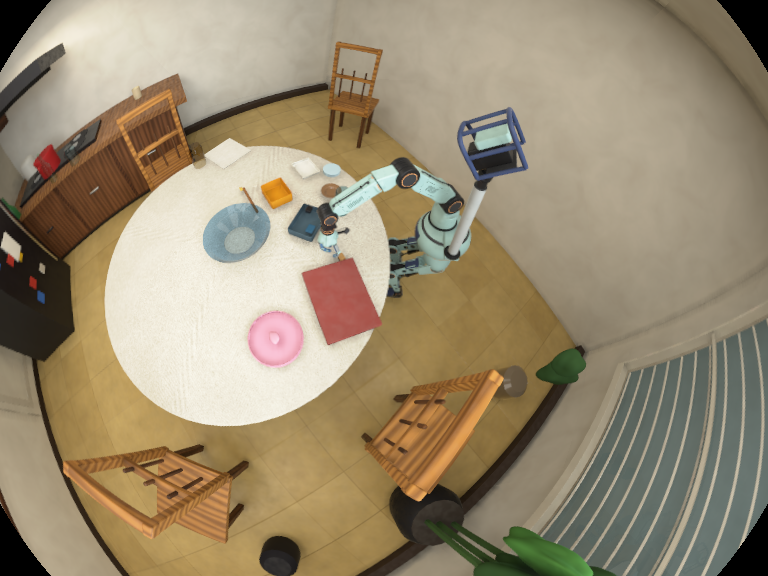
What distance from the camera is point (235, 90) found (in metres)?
2.491

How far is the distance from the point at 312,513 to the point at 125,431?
5.341 ft

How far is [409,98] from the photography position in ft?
8.012

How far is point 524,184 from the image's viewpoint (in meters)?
2.041

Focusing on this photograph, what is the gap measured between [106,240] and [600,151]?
181.41 inches

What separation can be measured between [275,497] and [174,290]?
149.6 cm

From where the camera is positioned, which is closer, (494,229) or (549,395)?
(549,395)

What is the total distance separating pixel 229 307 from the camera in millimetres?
1065

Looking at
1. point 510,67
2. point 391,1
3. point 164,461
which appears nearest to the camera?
point 164,461

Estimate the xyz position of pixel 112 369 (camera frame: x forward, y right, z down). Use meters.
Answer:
(1.311, -2.282, 0.685)

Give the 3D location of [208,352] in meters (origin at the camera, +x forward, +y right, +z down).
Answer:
(0.964, -0.768, 0.282)

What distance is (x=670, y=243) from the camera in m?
1.123

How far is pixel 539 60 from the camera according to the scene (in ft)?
4.040

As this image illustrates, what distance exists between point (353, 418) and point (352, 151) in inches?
106.55

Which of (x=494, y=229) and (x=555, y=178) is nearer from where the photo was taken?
(x=555, y=178)

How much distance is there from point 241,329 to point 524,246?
2524 millimetres

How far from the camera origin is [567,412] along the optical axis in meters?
1.715

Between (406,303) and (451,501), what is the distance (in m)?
1.502

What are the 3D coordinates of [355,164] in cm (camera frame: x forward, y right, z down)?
(267.8, -31.2, -135.0)

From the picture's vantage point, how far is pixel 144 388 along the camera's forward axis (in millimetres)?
805

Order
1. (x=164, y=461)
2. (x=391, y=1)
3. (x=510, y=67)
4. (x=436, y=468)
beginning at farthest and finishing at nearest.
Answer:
1. (x=391, y=1)
2. (x=510, y=67)
3. (x=164, y=461)
4. (x=436, y=468)

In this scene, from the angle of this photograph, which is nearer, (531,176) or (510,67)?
(510,67)

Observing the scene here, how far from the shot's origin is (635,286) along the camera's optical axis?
1.533 metres
